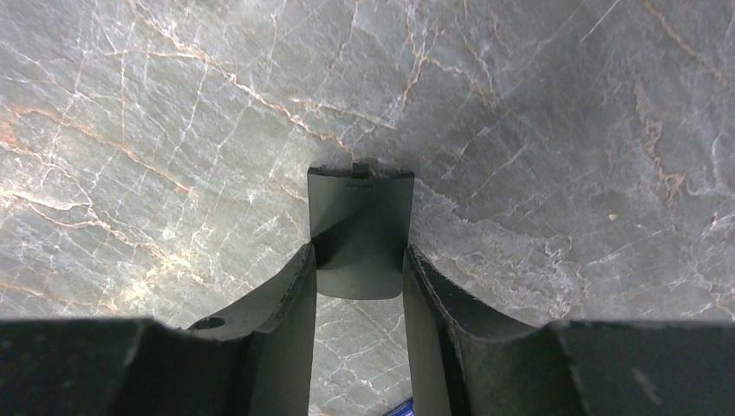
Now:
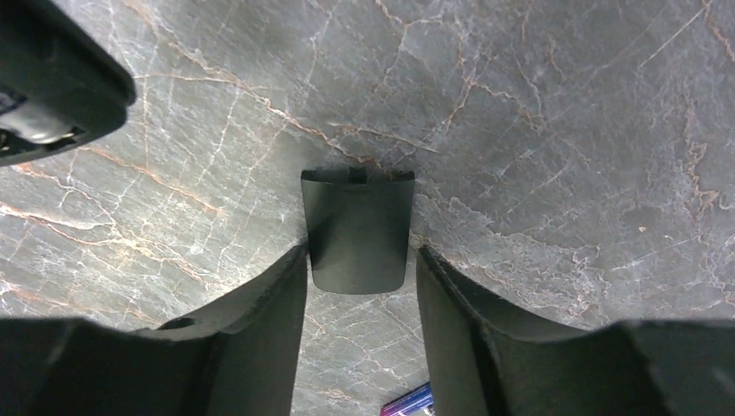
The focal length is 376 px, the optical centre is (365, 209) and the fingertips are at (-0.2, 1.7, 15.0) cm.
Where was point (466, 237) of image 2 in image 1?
[433, 223]
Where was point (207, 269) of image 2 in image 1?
[179, 257]
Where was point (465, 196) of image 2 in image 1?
[428, 177]
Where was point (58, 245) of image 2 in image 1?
[37, 227]
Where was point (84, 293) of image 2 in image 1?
[59, 281]
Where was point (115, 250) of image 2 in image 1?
[91, 234]
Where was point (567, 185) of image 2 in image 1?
[528, 166]
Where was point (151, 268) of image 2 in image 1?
[124, 254]
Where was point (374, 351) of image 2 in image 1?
[349, 358]
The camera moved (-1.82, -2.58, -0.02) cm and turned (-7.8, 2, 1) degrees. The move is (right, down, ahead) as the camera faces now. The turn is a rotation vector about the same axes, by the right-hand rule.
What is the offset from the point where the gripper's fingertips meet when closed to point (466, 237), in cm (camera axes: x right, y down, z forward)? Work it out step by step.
Same point in image 1: (433, 223)
Lens distortion: small
With the camera's turn undone = (433, 223) rotated by (7.8, -2, -1) degrees = (420, 171)
Shift in y = 171 - 237 = -66 px
Pixels from centre = 171 - 209 = -38 px
Depth = (focal length * move down - pixels from centre * move ahead) / shift = (376 * (-2.58) - (-38) * (-0.02)) / (-66) = (-970.08 - 0.76) / (-66) = -970.84 / (-66) = 14.7 cm
Right of the camera = (x - centre x) * depth / focal length = (466 - 365) * 14.7 / 376 = 3.9 cm
Down from the camera = (y - centre y) * depth / focal length = (237 - 209) * 14.7 / 376 = 1.1 cm
Offset = (right, down, depth) - fingertips = (3.9, 1.1, 14.7) - (-0.2, 1.7, 15.0) = (4.1, -0.6, -0.3) cm
Between the fingers? maybe
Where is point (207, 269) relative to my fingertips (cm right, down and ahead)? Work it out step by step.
Same point in image 1: (179, 257)
Lens distortion: small
With the camera's turn undone = (179, 257) rotated by (7.8, -2, -1) degrees = (165, 209)
Shift in y = 209 - 269 = -60 px
Pixels from centre = 209 - 209 = 0 px
Depth = (focal length * move down - pixels from centre * move ahead) / shift = (376 * (-2.58) - 0 * (-0.02)) / (-60) = (-970.08 - 0) / (-60) = -970.08 / (-60) = 16.2 cm
Right of the camera = (x - centre x) * depth / focal length = (207 - 365) * 16.2 / 376 = -6.8 cm
Down from the camera = (y - centre y) * depth / focal length = (269 - 209) * 16.2 / 376 = 2.6 cm
Offset = (right, down, depth) - fingertips = (-6.8, 2.6, 16.2) - (-0.2, 1.7, 15.0) = (-6.6, 0.9, 1.2) cm
Between the fingers? no
